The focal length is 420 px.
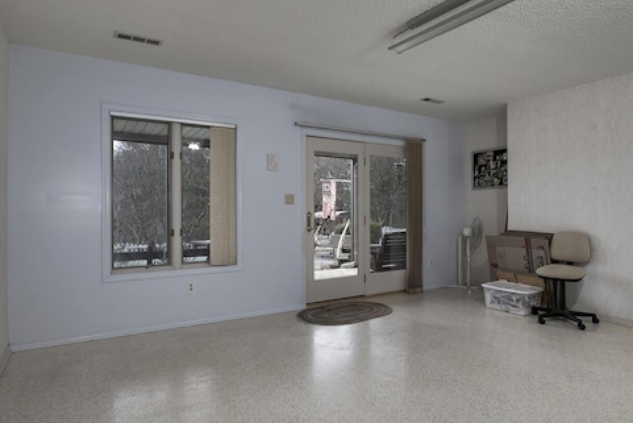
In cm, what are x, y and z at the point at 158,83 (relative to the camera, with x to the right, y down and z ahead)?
(-161, -131, 443)

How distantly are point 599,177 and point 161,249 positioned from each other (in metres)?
4.86

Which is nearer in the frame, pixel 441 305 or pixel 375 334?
pixel 375 334

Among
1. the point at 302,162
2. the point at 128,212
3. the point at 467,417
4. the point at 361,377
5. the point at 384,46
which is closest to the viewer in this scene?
the point at 467,417

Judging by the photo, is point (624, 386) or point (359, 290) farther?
point (359, 290)

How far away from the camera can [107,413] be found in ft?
8.77

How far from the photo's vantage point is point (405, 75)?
448 cm

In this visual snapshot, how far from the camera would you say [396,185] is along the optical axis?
6.20 metres

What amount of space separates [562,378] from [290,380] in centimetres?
195

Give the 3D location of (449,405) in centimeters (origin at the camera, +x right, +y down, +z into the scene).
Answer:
(83, 120, 261)

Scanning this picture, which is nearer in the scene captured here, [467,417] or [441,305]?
[467,417]

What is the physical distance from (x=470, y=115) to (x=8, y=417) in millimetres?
6092

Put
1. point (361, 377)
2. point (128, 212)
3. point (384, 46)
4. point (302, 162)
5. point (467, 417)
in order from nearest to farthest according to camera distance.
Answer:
point (467, 417) < point (361, 377) < point (384, 46) < point (128, 212) < point (302, 162)

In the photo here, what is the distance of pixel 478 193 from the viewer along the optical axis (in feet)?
21.7

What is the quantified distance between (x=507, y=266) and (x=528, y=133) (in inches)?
68.2

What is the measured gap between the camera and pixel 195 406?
2.71 meters

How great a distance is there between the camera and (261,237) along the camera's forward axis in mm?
4987

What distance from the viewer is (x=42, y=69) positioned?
3.94 meters

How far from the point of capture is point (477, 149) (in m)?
6.65

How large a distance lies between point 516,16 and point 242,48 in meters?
2.26

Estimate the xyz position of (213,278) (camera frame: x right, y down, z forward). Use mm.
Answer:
(-1100, 723, 4697)

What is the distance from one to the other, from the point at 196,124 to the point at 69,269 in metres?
1.87

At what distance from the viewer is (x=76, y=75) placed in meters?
4.07
